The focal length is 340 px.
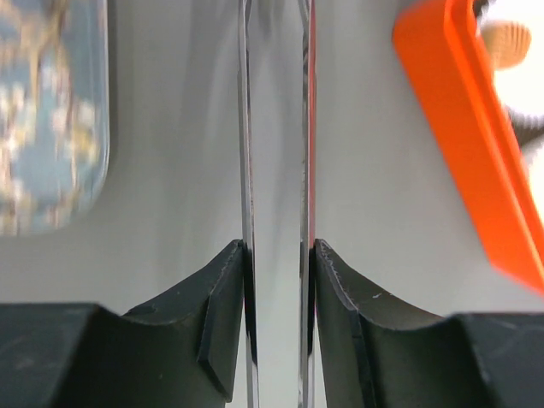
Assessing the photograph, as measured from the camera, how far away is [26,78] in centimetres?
16.9

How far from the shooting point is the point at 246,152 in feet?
0.651

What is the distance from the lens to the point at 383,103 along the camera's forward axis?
20.2 centimetres

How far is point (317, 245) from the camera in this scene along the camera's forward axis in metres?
0.136

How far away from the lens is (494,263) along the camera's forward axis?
0.241 metres

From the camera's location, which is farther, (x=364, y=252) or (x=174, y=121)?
(x=364, y=252)

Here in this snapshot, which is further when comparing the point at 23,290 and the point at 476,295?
the point at 476,295

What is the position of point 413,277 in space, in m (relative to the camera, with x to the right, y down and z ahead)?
(0.102, 0.053, 0.239)

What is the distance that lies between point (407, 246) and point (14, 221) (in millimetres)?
245

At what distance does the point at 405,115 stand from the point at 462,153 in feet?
0.133

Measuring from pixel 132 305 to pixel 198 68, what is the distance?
0.498 ft

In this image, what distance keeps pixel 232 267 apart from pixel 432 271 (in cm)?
18.4

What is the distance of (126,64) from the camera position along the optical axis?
0.177 meters

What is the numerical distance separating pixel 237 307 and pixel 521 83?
202mm

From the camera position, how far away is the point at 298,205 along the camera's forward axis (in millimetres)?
212

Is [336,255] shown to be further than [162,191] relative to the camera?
No

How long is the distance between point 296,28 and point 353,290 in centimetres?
15.4

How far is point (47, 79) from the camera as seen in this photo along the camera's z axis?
171 mm

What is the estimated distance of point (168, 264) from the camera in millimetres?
211

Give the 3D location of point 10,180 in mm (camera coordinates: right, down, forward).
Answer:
(-142, -13, 181)

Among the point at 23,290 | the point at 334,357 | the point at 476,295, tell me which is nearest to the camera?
the point at 334,357

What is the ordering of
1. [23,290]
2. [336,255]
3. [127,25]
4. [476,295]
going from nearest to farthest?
[336,255] < [127,25] < [23,290] < [476,295]

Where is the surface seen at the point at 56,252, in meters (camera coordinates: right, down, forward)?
(-0.129, 0.029, 0.199)
